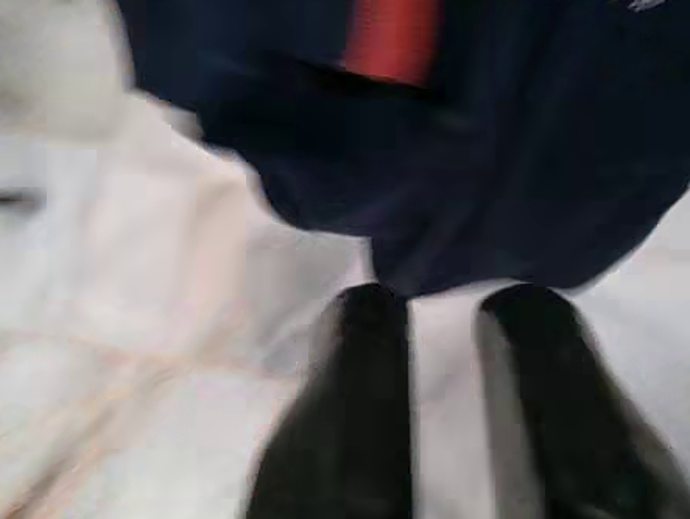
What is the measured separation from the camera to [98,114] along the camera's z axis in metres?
0.929

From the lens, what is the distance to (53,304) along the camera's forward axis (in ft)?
2.813

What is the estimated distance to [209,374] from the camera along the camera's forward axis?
2.605 feet

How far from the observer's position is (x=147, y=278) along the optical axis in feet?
2.778

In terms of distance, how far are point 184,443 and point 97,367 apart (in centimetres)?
15.5

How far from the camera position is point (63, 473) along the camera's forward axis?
789 mm

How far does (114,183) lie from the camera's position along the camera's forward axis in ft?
2.933

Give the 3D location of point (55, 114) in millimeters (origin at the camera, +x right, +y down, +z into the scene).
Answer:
(-409, -206, 939)

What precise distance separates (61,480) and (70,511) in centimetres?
3.9

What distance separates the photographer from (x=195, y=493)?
0.753m

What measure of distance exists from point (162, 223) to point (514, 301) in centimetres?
82.7

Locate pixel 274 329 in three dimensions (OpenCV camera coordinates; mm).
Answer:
(-85, 88, 799)

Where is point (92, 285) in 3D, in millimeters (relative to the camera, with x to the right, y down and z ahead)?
(-328, 35, 856)

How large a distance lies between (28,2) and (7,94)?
16.2 centimetres

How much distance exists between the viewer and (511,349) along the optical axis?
0.246 feet

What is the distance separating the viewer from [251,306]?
32.00 inches

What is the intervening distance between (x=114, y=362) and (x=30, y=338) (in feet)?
0.401

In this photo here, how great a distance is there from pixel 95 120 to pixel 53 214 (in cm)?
14.5
